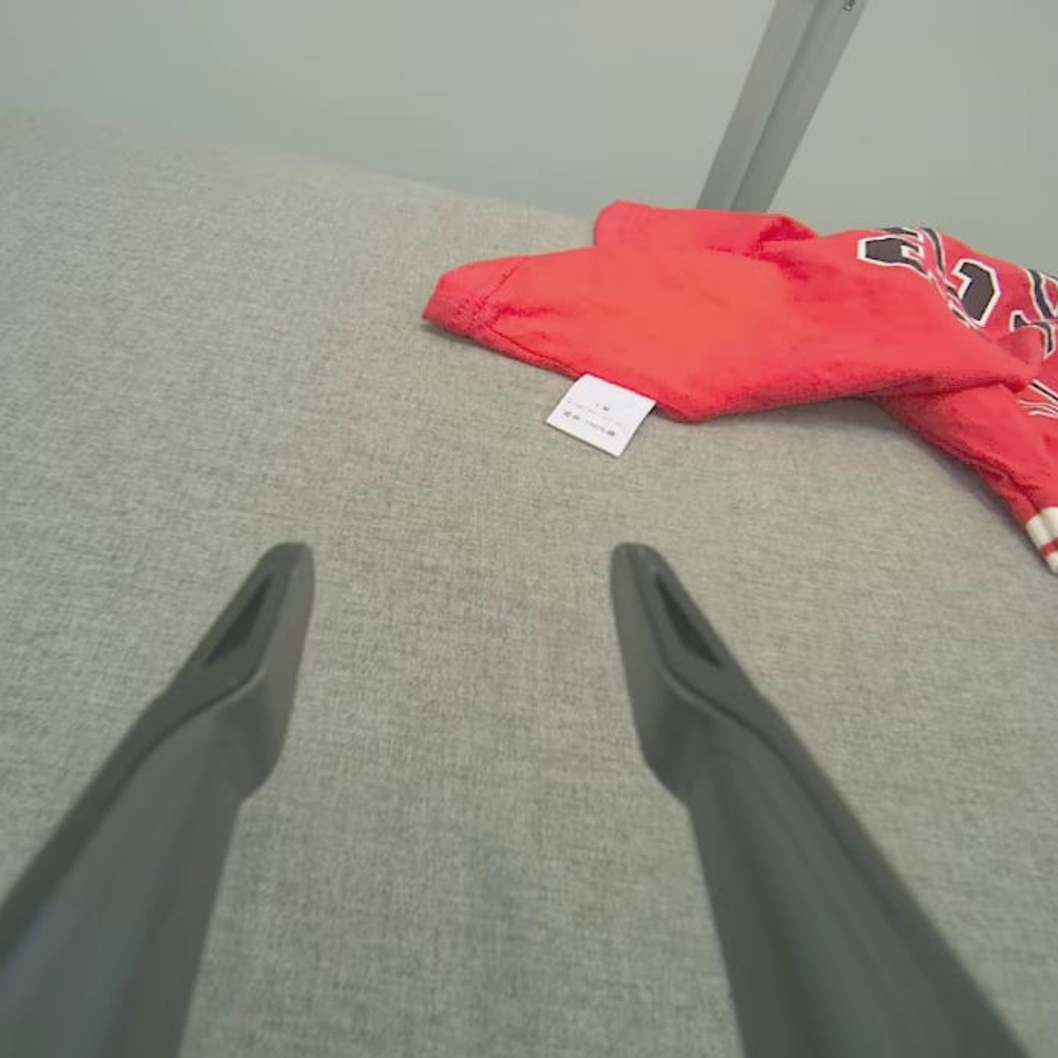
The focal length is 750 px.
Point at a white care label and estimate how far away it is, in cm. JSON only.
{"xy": [599, 414], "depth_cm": 24.3}
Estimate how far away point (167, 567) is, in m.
0.18
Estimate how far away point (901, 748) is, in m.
0.18
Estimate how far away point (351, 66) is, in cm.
64.1
